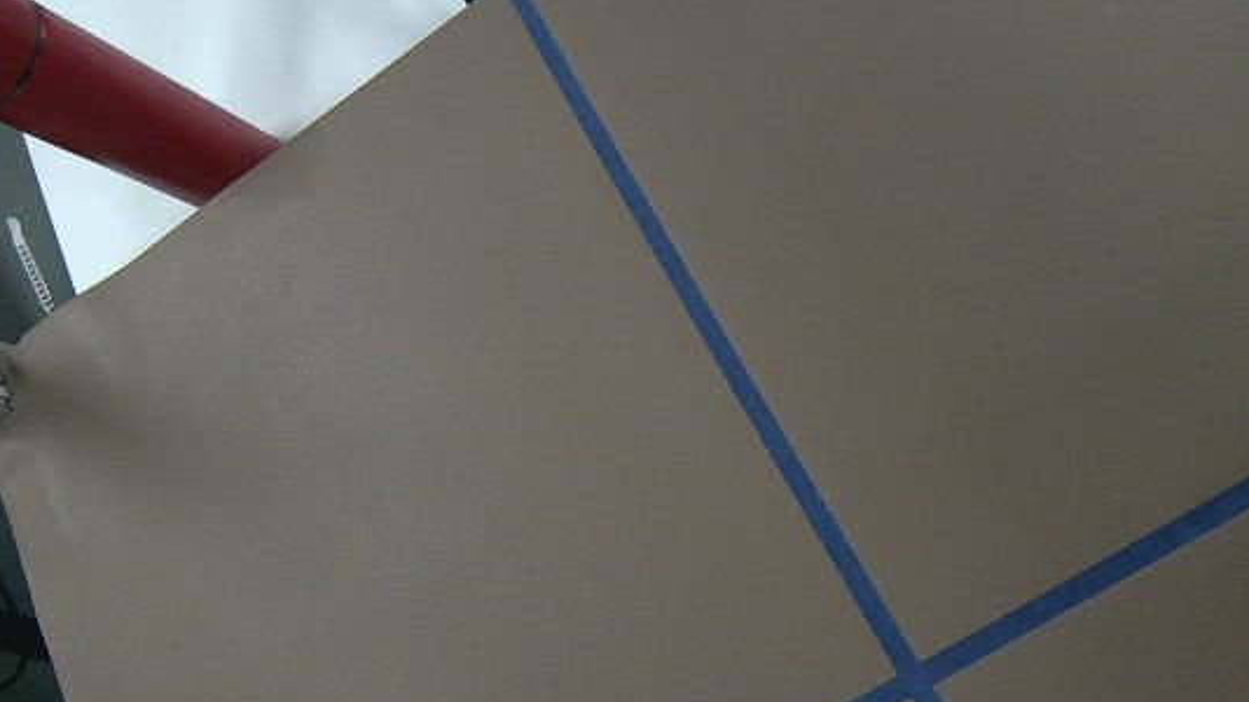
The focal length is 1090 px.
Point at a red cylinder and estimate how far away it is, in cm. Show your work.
Pixel: (29, 69)
Edge pixels: (57, 144), (111, 48)
Size in pixels = √((111 − 57)² + (144 − 48)²) = 110 px
True size ≈ 5.8 cm
Depth = focal length × true size / size in pixels = 1090 × 5.8 / 110 = 57.5 cm
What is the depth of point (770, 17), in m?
0.517
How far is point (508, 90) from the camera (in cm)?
55.7
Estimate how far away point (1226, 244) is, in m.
0.432
